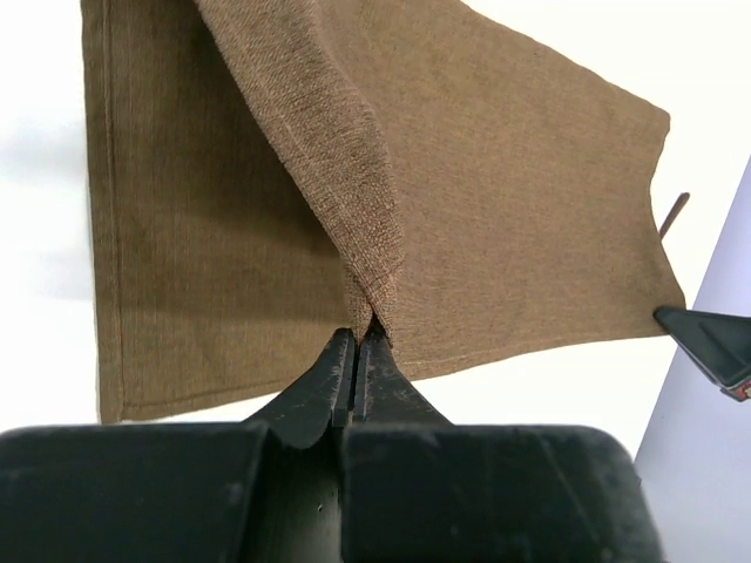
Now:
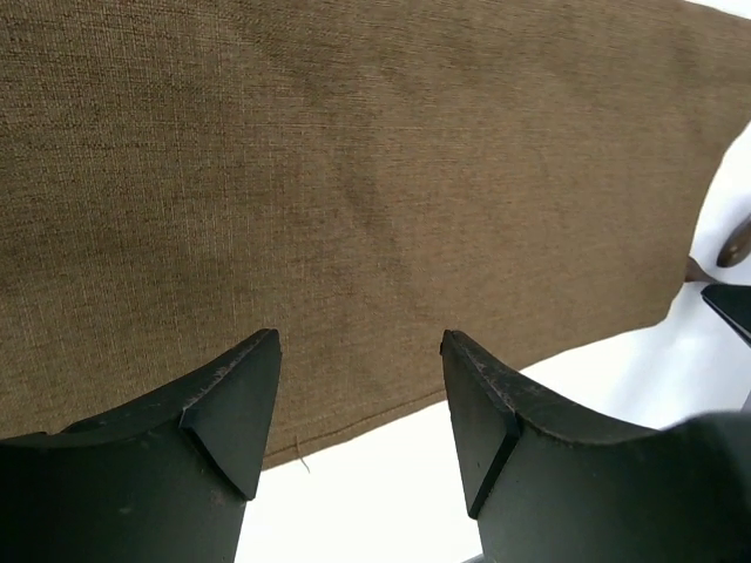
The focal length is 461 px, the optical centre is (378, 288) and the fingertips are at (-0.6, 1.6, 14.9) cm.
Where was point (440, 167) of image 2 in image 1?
[462, 155]
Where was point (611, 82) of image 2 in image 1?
[566, 120]
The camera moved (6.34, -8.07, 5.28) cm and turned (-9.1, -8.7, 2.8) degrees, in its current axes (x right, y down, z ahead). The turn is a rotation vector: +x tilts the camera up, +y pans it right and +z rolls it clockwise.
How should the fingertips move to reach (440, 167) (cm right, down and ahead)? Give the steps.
In image 1: (462, 155)
Lens distortion: small
Corrected for the turn = (462, 155) rotated by (9.1, 8.7, -2.8) degrees = (536, 57)
Shift in y = 57 - 167 = -110 px
Pixels from centre = 57 - 288 = -231 px
Depth = (focal length * move down - pixels from centre * move ahead) / shift = (461 * (-8.07) - (-231) * 5.28) / (-110) = (-3720.27 - (-1219.68)) / (-110) = -2500.59 / (-110) = 22.7 cm
Right of the camera = (x - centre x) * depth / focal length = (440 - 378) * 22.7 / 461 = 3.1 cm
Down from the camera = (y - centre y) * depth / focal length = (167 - 288) * 22.7 / 461 = -6.0 cm
From the fingertips = (right, down, depth) - fingertips = (3.1, -6.0, 22.7) - (-0.6, 1.6, 14.9) = (3.7, -7.6, 7.8) cm
Between the fingers? no
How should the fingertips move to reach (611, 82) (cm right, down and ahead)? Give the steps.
In image 1: (566, 120)
Lens distortion: small
Corrected for the turn = (566, 120) rotated by (9.1, 8.7, -2.8) degrees = (662, 0)
Shift in y = 0 - 82 = -82 px
Pixels from centre = 0 - 288 = -288 px
Depth = (focal length * move down - pixels from centre * move ahead) / shift = (461 * (-8.07) - (-288) * 5.28) / (-82) = (-3720.27 - (-1520.64)) / (-82) = -2199.63 / (-82) = 26.8 cm
Right of the camera ≈ 13.7 cm
Down from the camera ≈ -12.1 cm
From the fingertips = (right, down, depth) - fingertips = (13.7, -12.1, 26.8) - (-0.6, 1.6, 14.9) = (14.3, -13.7, 11.9) cm
Between the fingers? no
